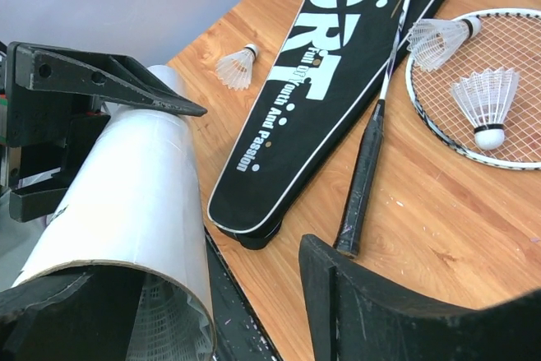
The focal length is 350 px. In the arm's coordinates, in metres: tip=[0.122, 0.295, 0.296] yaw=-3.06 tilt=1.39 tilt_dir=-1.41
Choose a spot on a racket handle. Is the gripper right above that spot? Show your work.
Racket handle: pixel (347, 244)
Spot straight below the gripper: (338, 327)
Offset right in the image ≈ 0.024 m
Offset up in the image ≈ 0.080 m
Image right, in the arm's axes = (cos(yaw), sin(yaw)) = (cos(-3.06), sin(-3.06)) = (-0.997, -0.082)
Image up, in the arm's axes = (-sin(yaw), cos(yaw)) = (0.082, -0.997)
Move = offset right * image right + offset up * image up = 0.024 * (-0.997, -0.082) + 0.080 * (0.082, -0.997) = (-0.017, -0.082) m
Target = tip + move = (0.122, 0.295) + (-0.017, -0.082) = (0.105, 0.213) m
Length of the move = sqrt((-0.017)^2 + (-0.082)^2) = 0.084 m
Lined up (within 0.02 m)? 0.084 >= 0.02, so no
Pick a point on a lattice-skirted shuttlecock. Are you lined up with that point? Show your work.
Lattice-skirted shuttlecock: pixel (438, 36)
Spot straight below the gripper: (338, 327)
Offset right in the image ≈ 0.170 m
Offset up in the image ≈ 0.313 m
Image right, in the arm's axes = (cos(yaw), sin(yaw)) = (cos(-3.06), sin(-3.06)) = (-0.997, -0.082)
Image up, in the arm's axes = (-sin(yaw), cos(yaw)) = (0.082, -0.997)
Move = offset right * image right + offset up * image up = 0.170 * (-0.997, -0.082) + 0.313 * (0.082, -0.997) = (-0.144, -0.326) m
Target = tip + move = (0.122, 0.295) + (-0.144, -0.326) = (-0.022, -0.031) m
Length of the move = sqrt((-0.144)^2 + (-0.326)^2) = 0.356 m
Lined up (within 0.02 m)? 0.356 >= 0.02, so no
